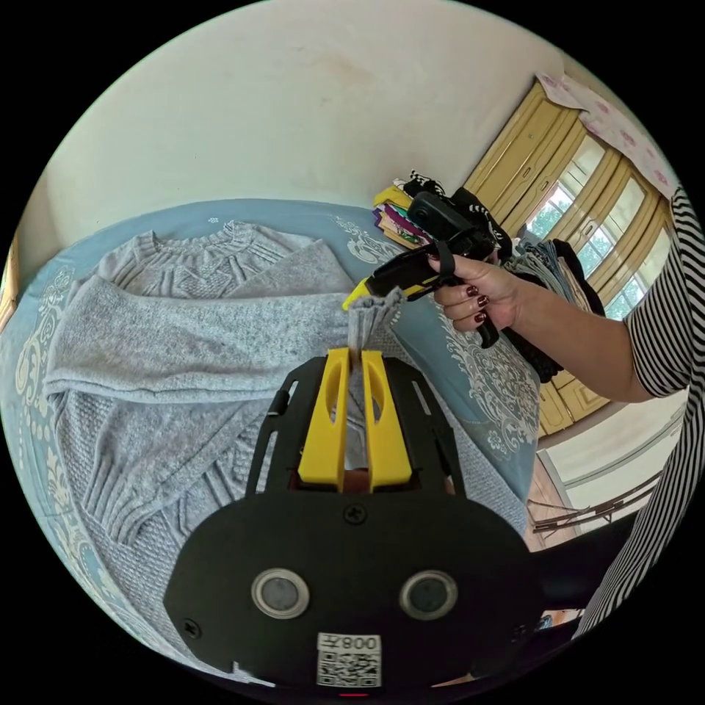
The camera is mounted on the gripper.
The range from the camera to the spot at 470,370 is 0.328 meters.
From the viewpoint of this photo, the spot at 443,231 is 0.187 meters away.
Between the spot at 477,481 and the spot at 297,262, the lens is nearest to the spot at 477,481.
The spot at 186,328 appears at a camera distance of 0.156 meters.
